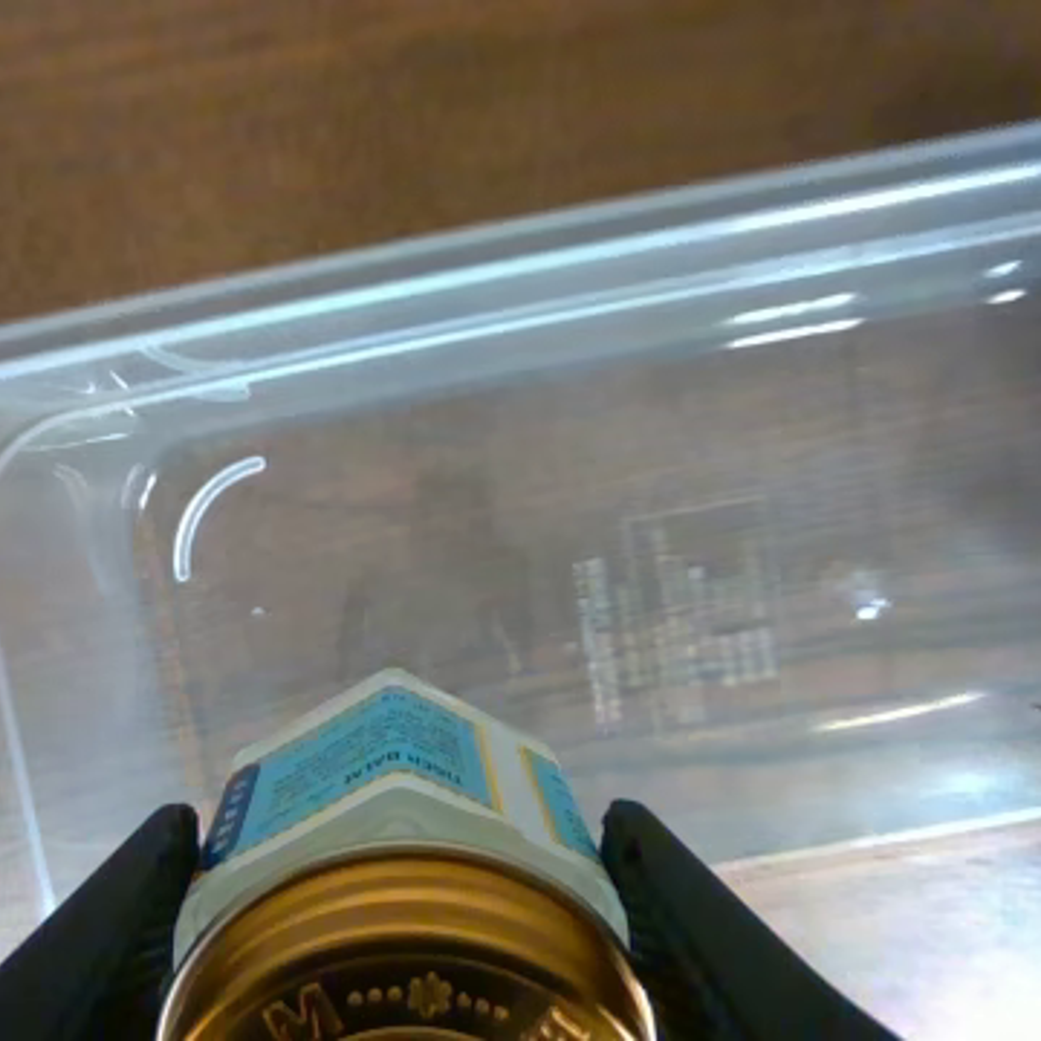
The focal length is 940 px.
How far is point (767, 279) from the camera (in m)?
0.196
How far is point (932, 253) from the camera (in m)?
0.195
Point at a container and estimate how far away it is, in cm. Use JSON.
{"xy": [741, 464], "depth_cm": 19.8}
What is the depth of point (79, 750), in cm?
20.5
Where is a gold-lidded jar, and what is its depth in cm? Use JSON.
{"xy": [414, 941], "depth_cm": 6.6}
